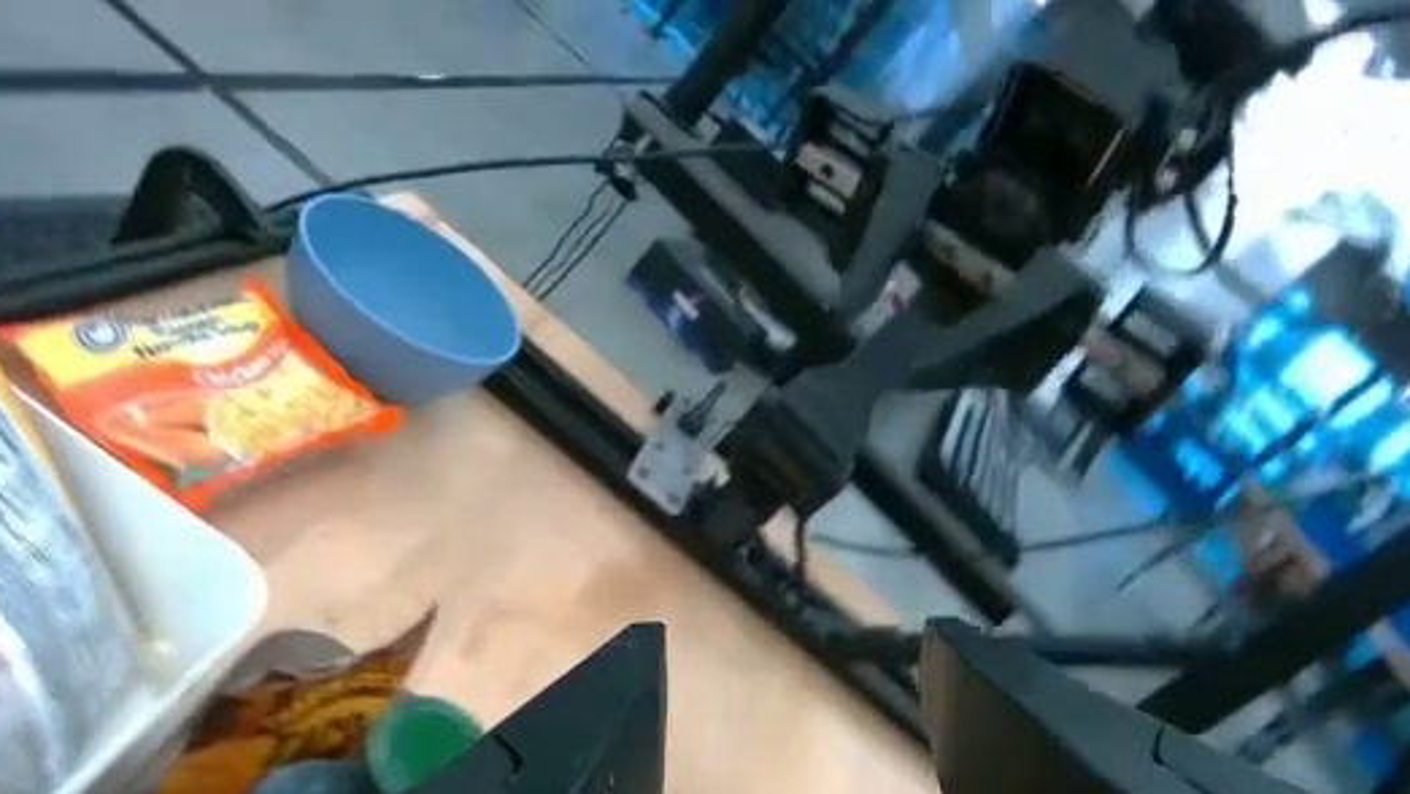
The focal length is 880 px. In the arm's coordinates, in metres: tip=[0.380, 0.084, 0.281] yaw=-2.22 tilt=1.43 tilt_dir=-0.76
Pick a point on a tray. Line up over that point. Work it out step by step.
Tray: pixel (158, 584)
Going straight down, the gripper lands: below the picture
Gap right in the picture ≈ -0.094 m
Gap up in the picture ≈ 0.172 m
Picture right, in the arm's axes = (cos(yaw), sin(yaw)) = (cos(-2.22), sin(-2.22)) = (-0.605, -0.797)
Picture up, in the arm's axes = (-sin(yaw), cos(yaw)) = (0.797, -0.605)
Move = gap right × picture right + gap up × picture up = -0.094 × (-0.605, -0.797) + 0.172 × (0.797, -0.605) = (0.194, -0.029) m
New position = tip + move = (0.380, 0.084) + (0.194, -0.029) = (0.574, 0.055) m
Distance to move = √(0.194² + (-0.029)²) = 0.196 m
Lined up before the move (within 0.02 m)? 0.196 ≥ 0.02, so no
